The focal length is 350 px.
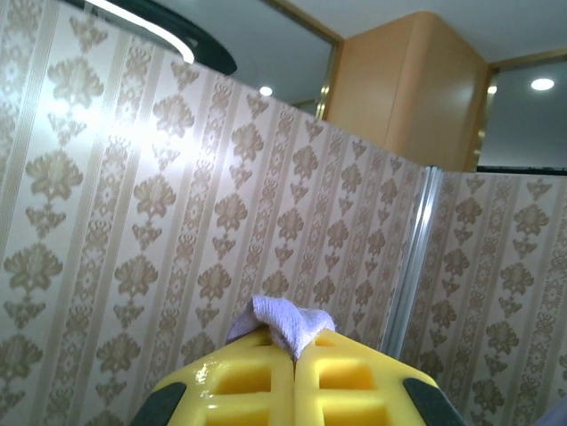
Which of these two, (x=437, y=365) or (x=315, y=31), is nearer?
(x=437, y=365)

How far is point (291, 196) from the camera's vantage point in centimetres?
72.5

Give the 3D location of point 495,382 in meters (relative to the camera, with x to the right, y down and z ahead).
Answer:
(0.469, 0.375, 0.754)

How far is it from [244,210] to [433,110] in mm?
1853

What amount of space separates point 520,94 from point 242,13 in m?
1.91

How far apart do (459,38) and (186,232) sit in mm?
2295

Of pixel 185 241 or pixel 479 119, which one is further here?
pixel 479 119

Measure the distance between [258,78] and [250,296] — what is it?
2.16 meters

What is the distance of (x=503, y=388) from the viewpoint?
2.433 feet

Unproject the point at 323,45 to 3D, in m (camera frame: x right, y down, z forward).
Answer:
(0.271, -1.143, 2.357)

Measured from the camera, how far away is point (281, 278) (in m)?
0.74

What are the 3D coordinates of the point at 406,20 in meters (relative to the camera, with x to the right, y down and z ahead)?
(0.720, -1.117, 2.001)

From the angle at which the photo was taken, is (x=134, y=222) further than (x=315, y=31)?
No

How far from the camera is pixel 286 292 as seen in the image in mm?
755

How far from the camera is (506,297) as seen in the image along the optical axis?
766 mm

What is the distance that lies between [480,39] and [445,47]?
0.26m

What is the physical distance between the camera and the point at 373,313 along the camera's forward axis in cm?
93.0

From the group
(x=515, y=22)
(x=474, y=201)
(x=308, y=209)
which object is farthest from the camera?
(x=515, y=22)

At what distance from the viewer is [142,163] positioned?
1.818ft

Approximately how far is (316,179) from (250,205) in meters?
0.17

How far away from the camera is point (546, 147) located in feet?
6.98

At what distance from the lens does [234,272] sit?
67.5cm

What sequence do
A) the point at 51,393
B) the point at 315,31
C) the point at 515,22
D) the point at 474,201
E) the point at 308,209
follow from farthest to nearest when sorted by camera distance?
the point at 315,31 > the point at 515,22 > the point at 474,201 > the point at 308,209 > the point at 51,393
